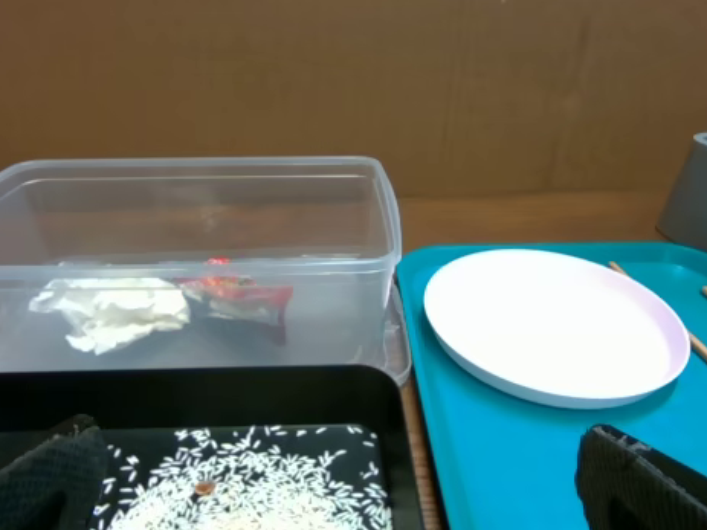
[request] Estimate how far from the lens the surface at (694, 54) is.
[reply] 22.6 inches
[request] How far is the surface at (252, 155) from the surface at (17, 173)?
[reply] 9.8 inches
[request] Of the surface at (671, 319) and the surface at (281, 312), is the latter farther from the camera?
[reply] no
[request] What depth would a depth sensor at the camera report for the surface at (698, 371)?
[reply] 13.7 inches
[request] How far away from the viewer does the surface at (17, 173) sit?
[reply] 15.8 inches
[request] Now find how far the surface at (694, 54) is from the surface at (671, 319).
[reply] 15.1 inches
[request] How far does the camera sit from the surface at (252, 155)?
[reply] 23.1 inches
